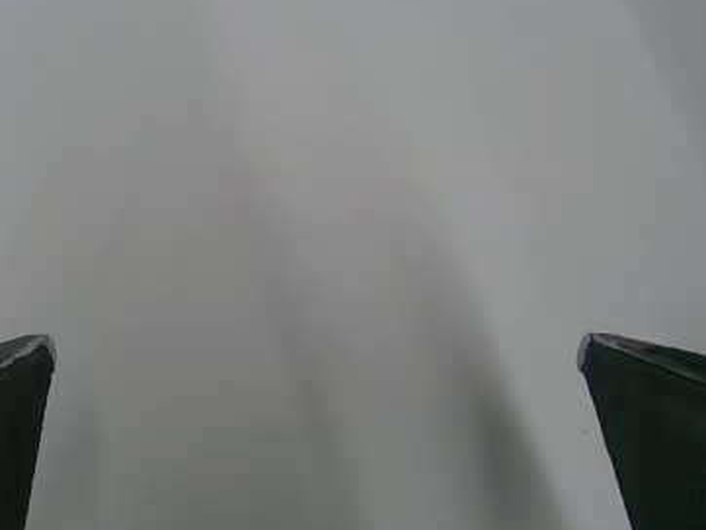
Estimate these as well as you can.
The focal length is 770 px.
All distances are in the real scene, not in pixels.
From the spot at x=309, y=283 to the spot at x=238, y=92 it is 0.04 meters.
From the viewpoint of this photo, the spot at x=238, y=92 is 0.15 meters away.
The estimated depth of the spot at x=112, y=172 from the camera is 0.15 meters.
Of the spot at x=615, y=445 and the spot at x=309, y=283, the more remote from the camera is the spot at x=309, y=283.
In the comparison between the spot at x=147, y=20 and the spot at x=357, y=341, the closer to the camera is the spot at x=357, y=341.
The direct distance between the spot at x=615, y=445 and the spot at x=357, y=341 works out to 0.05 meters.
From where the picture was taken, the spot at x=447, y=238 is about 0.14 meters away.
